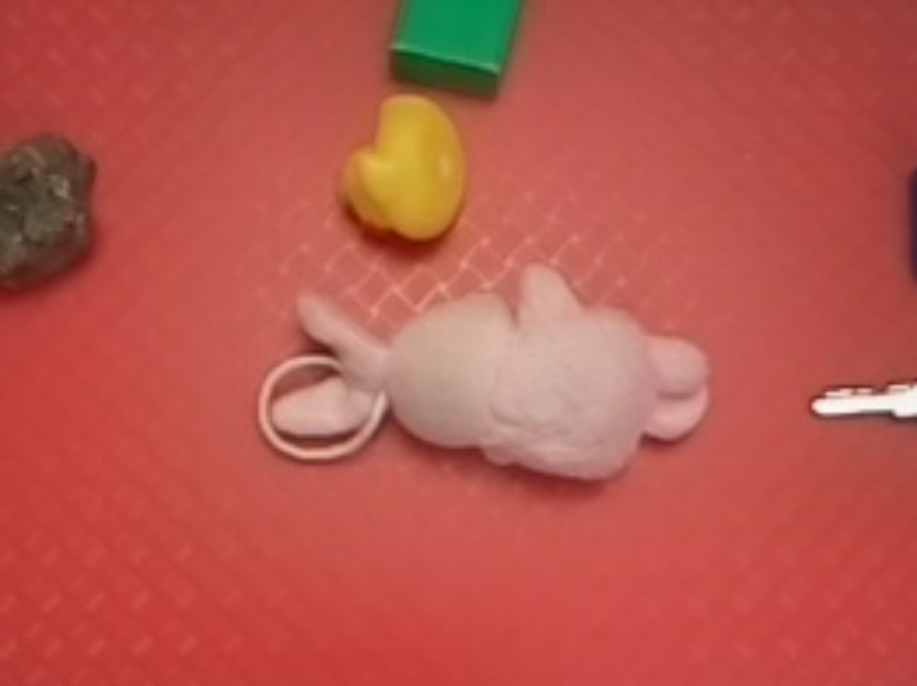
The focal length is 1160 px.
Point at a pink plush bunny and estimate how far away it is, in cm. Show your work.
Position in the image: (516, 372)
Endpoints: (317, 345), (710, 392)
Apparent span = √((710 - 317)² + (392 - 345)²) = 396 px
Actual span ≈ 10.1 cm
Distance = focal length · actual span / apparent span = 1160 · 10.1 / 396 = 29.6 cm
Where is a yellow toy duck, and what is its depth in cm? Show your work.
Position in the image: (400, 176)
Endpoints: (375, 234), (451, 112)
Apparent span = √((451 - 375)² + (234 - 112)²) = 144 px
Actual span ≈ 3.8 cm
Distance = focal length · actual span / apparent span = 1160 · 3.8 / 144 = 30.6 cm
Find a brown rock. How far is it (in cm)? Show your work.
Position in the image: (26, 211)
Endpoints: (2, 151), (63, 273)
Apparent span = √((63 - 2)² + (273 - 151)²) = 136 px
Actual span ≈ 3.5 cm
Distance = focal length · actual span / apparent span = 1160 · 3.5 / 136 = 29.9 cm
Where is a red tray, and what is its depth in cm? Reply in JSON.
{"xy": [253, 677], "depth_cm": 29.4}
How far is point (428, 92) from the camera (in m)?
0.31
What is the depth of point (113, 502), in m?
0.30
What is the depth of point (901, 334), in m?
0.30
